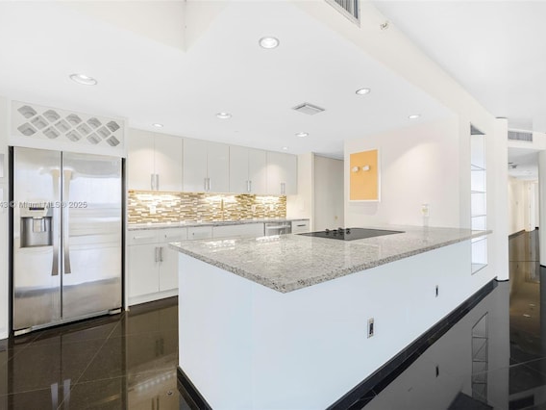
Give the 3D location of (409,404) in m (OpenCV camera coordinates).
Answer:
(0.83, 1.21, 1.60)

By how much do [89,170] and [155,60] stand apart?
1.70 metres

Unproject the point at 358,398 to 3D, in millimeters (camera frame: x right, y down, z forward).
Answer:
(527, 1200, 1626)

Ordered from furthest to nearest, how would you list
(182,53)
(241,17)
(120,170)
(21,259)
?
(120,170) → (21,259) → (182,53) → (241,17)

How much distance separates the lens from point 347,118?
3.18m

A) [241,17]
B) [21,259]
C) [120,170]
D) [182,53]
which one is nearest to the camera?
[241,17]

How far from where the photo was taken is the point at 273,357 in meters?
1.22

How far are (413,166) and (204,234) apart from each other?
3.05 meters

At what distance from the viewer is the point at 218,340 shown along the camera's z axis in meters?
1.42

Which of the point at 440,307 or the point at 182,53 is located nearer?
the point at 182,53

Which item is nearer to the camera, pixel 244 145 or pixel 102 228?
pixel 102 228

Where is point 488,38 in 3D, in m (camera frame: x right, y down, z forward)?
(1.80, -1.39, 2.19)

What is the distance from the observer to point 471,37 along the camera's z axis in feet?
7.12

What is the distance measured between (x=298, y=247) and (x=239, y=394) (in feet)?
2.80

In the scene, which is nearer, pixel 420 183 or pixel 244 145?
pixel 420 183

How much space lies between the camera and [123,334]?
2550 millimetres

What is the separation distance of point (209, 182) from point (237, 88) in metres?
2.21

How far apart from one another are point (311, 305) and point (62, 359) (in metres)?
2.18

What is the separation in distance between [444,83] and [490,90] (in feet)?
3.09

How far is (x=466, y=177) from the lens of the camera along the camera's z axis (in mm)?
3124

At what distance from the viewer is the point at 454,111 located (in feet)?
9.65

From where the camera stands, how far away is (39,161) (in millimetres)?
2633

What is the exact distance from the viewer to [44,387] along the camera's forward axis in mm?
1783
